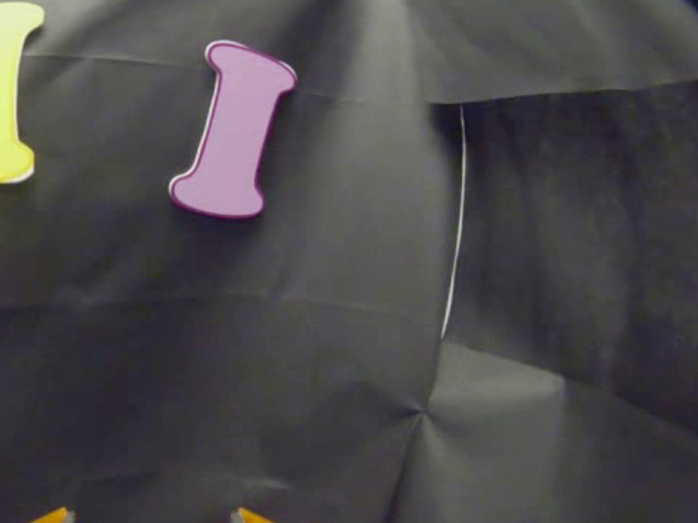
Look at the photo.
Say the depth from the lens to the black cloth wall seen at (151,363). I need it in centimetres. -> ~48.4 centimetres
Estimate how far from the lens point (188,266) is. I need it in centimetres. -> ~50.9 centimetres
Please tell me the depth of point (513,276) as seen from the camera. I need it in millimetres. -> ~576 millimetres
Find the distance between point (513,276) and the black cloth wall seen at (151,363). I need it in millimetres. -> ~476 millimetres
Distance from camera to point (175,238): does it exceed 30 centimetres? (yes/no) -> yes
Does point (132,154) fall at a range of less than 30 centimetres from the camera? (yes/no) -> no
